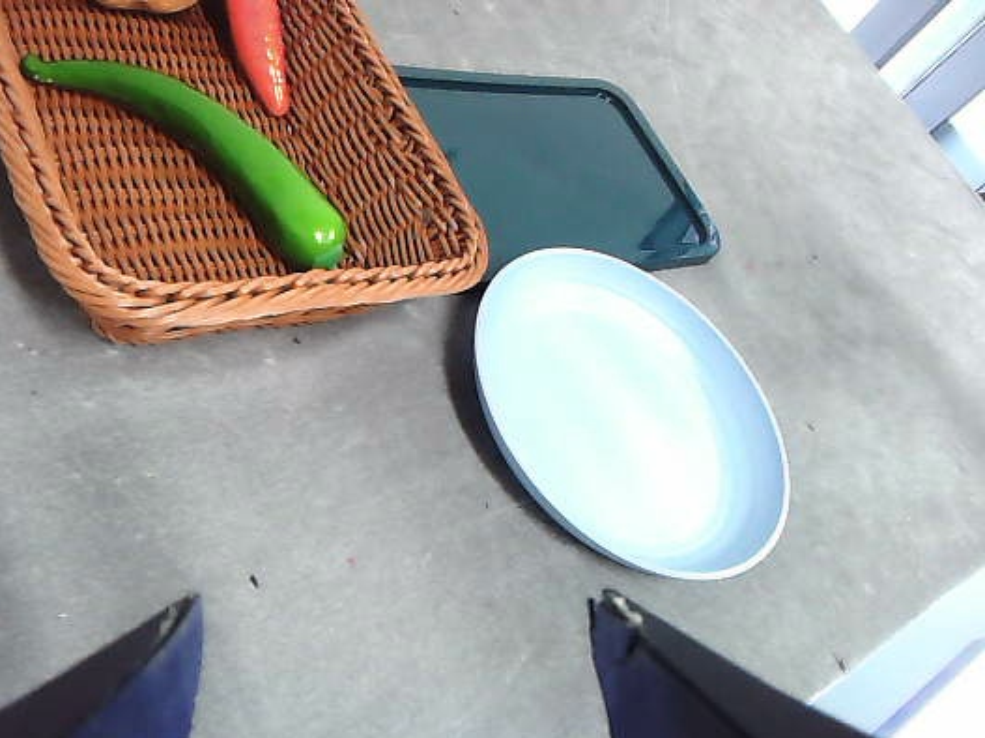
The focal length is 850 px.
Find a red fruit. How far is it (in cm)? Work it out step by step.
Location: (260, 47)
Opposite edges: (239, 60), (285, 53)
Size in pixels = sqrt((285 - 239)^2 + (60 - 53)^2) = 47 px
Physical size ≈ 2.4 cm
Depth = focal length * physical size / size in pixels = 850 * 2.4 / 47 = 43.4 cm
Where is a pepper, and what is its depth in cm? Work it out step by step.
Location: (204, 135)
Opposite edges: (82, 59), (344, 246)
Size in pixels = sqrt((344 - 82)^2 + (246 - 59)^2) = 322 px
Physical size ≈ 14.4 cm
Depth = focal length * physical size / size in pixels = 850 * 14.4 / 322 = 38.0 cm
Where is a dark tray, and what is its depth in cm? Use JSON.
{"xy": [556, 159], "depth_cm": 55.2}
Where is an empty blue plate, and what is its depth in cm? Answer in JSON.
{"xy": [630, 415], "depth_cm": 46.7}
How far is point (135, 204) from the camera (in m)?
0.370
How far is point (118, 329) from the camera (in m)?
0.325
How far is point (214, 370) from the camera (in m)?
0.361
